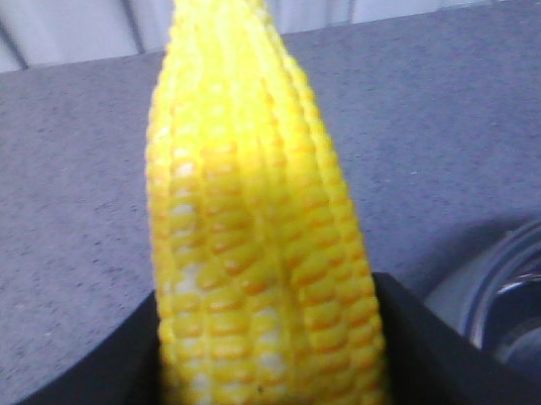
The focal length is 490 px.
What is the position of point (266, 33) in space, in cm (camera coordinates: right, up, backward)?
(-0.1, 3.5, -10.0)

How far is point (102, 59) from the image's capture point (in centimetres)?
52.6

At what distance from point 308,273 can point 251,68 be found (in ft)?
0.134

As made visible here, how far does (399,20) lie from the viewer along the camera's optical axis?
54.5 cm

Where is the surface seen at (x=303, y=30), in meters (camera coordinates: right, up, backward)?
(0.037, 0.191, -0.538)

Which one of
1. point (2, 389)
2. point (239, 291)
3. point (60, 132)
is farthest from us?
point (60, 132)

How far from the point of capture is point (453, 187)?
0.440 metres

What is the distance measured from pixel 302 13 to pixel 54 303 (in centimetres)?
36.7

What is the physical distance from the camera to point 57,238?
42.0 centimetres

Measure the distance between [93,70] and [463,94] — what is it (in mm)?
385

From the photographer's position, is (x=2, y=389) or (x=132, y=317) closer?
(x=132, y=317)

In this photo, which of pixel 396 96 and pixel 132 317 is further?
pixel 396 96

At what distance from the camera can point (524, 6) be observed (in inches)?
21.72

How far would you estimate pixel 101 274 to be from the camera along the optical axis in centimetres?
40.9

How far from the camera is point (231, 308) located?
3.29 inches

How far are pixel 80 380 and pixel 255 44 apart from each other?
67 millimetres

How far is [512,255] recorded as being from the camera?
0.994 feet

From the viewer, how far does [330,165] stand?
0.315 feet

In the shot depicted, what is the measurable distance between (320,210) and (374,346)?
2.8 centimetres

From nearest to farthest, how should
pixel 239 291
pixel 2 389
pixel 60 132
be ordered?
pixel 239 291 → pixel 2 389 → pixel 60 132

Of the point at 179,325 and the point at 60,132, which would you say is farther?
the point at 60,132

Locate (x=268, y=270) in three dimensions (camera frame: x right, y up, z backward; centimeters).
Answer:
(0.0, -1.2, -8.5)
